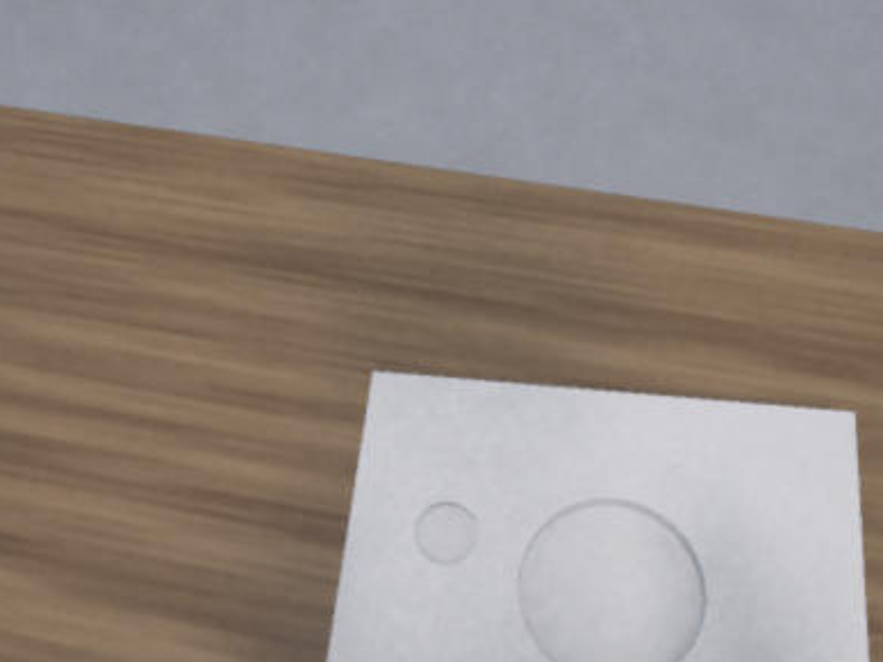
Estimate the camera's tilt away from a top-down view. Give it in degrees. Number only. 25
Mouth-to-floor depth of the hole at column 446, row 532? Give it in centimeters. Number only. 0.3
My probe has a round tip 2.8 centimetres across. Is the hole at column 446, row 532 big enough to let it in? No
